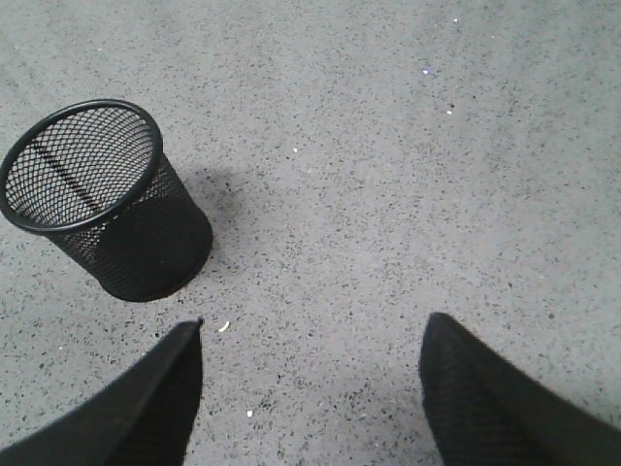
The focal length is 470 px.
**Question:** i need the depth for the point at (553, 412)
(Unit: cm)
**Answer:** 7 cm.

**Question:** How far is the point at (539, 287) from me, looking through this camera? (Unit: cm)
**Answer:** 28 cm.

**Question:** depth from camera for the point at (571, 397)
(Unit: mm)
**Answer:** 249 mm.

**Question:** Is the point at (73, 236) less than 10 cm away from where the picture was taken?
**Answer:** No.

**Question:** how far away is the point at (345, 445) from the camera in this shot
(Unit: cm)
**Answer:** 25 cm.

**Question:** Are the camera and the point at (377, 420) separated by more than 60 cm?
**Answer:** No.

